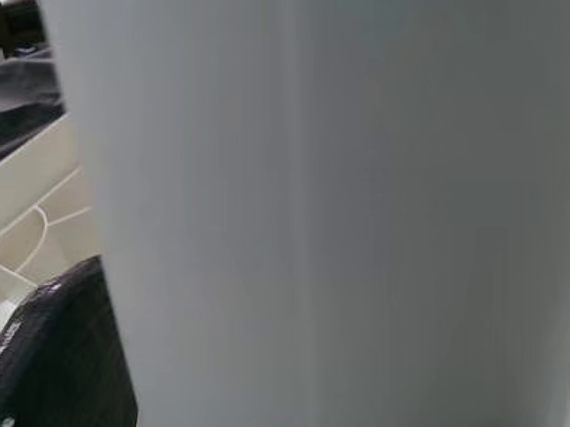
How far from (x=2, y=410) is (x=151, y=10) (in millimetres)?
42

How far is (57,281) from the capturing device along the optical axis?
73mm

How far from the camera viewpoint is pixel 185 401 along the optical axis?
0.209ft

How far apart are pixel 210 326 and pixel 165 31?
0.092 ft

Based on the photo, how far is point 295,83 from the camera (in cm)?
4.7

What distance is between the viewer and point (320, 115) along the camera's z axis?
0.048 meters

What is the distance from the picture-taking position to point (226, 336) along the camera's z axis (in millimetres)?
57

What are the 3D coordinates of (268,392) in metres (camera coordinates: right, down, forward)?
(-0.002, 0.018, 0.059)

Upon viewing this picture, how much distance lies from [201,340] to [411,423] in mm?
23

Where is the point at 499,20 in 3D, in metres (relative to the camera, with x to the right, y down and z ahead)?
(0.017, -0.015, 0.046)

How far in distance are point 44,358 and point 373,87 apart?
0.046 meters

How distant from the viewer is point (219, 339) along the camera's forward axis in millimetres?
57

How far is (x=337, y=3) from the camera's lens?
4.4 cm

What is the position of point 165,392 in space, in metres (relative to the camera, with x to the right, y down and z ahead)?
(-0.013, 0.020, 0.065)

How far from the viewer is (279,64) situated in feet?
0.151

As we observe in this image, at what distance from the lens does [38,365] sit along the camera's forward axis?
0.206 feet
